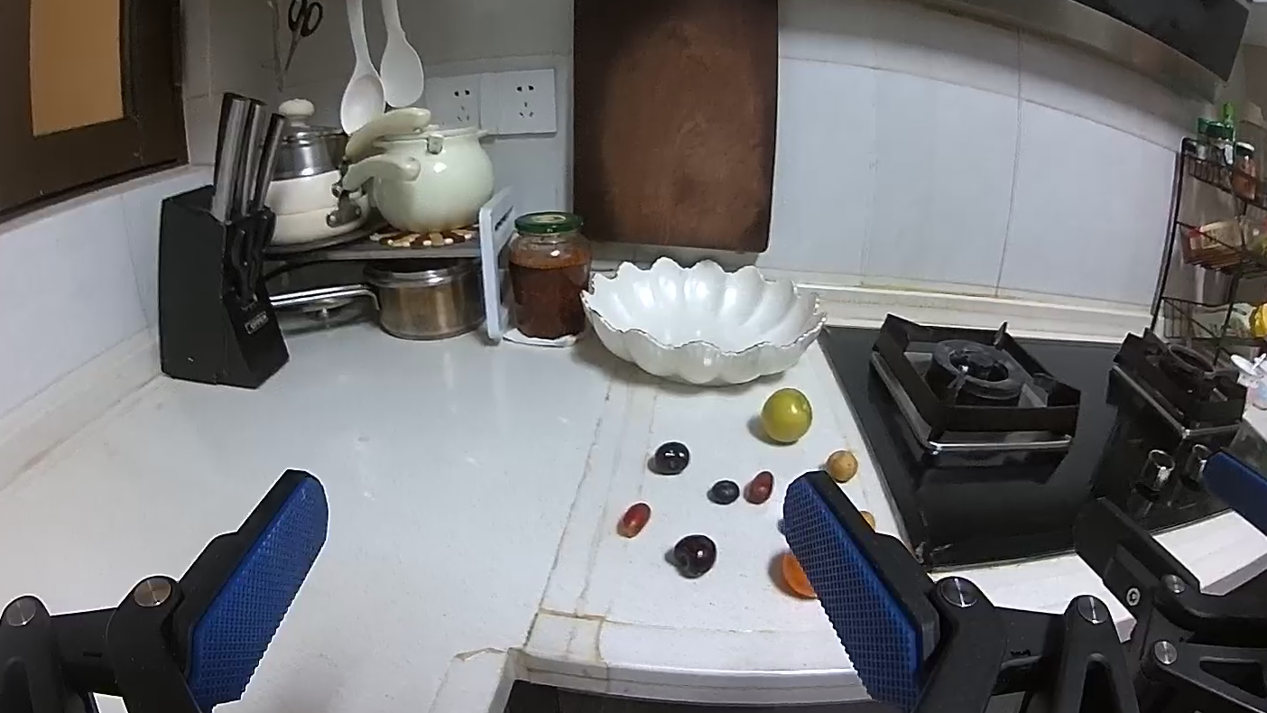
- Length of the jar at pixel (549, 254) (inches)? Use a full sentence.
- The actual length of the jar at pixel (549, 254) is close to 6.0 inches.
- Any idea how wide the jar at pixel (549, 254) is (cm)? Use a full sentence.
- The physical width of the jar at pixel (549, 254) comes out to 9.4 centimeters.
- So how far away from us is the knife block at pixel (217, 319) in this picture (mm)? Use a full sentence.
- From the lens, the knife block at pixel (217, 319) is about 542 millimeters away.
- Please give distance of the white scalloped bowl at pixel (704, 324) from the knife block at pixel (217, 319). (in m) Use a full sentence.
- The direct distance between the white scalloped bowl at pixel (704, 324) and the knife block at pixel (217, 319) works out to 0.596 meters.
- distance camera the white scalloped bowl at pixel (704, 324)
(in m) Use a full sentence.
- Along the camera's viewing axis, the white scalloped bowl at pixel (704, 324) is 0.707 meters out.
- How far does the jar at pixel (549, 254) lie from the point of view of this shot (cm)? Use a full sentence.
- From the viewpoint of this photo, the jar at pixel (549, 254) is 65.1 centimeters away.
